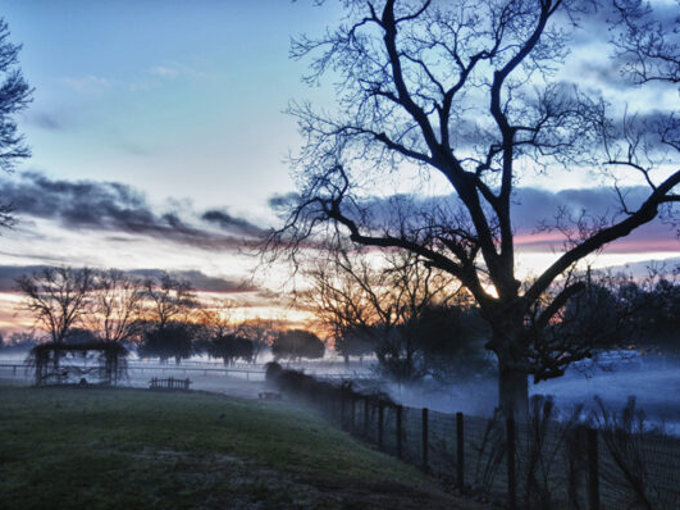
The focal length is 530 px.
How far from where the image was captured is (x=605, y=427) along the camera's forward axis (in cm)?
681

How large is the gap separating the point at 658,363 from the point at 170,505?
196 feet

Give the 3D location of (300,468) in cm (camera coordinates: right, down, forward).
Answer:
(-76, 409, 1017)

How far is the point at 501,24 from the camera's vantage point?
15403mm

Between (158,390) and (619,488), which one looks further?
(158,390)

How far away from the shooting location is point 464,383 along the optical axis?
1180 inches

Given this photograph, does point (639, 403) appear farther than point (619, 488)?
Yes

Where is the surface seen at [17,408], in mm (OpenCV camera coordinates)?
(-12076, 5734, 20163)

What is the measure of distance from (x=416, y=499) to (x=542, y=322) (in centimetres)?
685

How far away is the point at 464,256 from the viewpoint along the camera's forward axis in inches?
572

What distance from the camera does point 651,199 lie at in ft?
43.0

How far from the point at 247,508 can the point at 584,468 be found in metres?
4.61

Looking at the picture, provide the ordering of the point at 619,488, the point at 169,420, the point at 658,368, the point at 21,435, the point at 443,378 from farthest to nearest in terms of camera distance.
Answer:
the point at 658,368
the point at 443,378
the point at 169,420
the point at 21,435
the point at 619,488

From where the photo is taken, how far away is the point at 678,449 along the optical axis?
6.87 meters

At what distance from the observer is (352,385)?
79.1ft

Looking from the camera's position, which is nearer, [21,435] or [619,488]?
[619,488]

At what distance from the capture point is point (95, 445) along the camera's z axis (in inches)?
448

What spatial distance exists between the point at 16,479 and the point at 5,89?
62.6 feet

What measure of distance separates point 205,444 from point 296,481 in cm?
432

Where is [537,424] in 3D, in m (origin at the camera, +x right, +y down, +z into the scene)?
(3.07, 2.64, 8.15)

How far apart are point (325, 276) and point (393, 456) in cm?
1847

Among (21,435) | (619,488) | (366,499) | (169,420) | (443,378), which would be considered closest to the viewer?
(619,488)

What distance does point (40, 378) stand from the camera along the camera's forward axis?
4098cm
